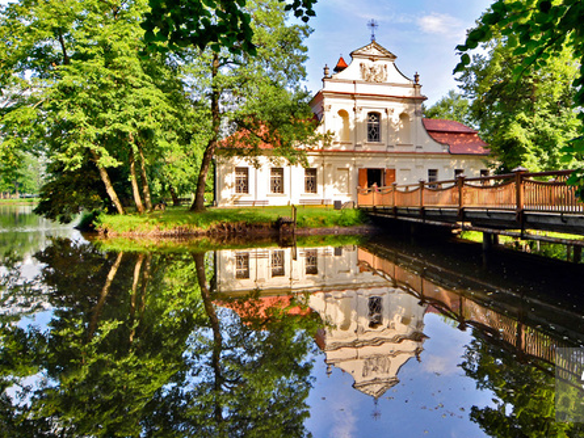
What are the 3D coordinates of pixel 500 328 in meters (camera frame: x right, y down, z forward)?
(3.12, 1.63, 5.70)

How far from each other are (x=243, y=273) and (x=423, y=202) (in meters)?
7.41

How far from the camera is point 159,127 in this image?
1726cm

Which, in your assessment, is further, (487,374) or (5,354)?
(5,354)

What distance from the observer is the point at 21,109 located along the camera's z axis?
1621cm

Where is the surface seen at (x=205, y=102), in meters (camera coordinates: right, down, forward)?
(-4.07, -5.69, 19.96)

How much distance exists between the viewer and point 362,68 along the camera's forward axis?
1014 inches

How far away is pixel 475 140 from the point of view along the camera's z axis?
2764cm

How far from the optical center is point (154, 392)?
14.5ft

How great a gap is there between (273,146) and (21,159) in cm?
1016

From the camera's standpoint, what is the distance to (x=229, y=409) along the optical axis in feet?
13.2

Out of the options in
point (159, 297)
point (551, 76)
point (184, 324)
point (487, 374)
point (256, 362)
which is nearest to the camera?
point (487, 374)

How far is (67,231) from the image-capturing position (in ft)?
73.6

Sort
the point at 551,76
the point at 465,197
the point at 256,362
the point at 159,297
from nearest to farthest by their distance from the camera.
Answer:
the point at 256,362 → the point at 159,297 → the point at 465,197 → the point at 551,76

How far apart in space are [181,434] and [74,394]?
1.51 m

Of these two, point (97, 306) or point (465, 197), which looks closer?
point (97, 306)

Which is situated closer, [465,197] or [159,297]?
[159,297]

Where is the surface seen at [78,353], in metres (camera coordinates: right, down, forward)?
(-2.60, 1.65, 5.55)

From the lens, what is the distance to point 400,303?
294 inches

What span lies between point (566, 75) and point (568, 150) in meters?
17.2

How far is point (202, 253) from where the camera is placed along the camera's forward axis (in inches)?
553

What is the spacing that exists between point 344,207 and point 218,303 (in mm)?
16224

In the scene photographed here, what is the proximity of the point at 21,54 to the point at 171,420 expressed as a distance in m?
18.2
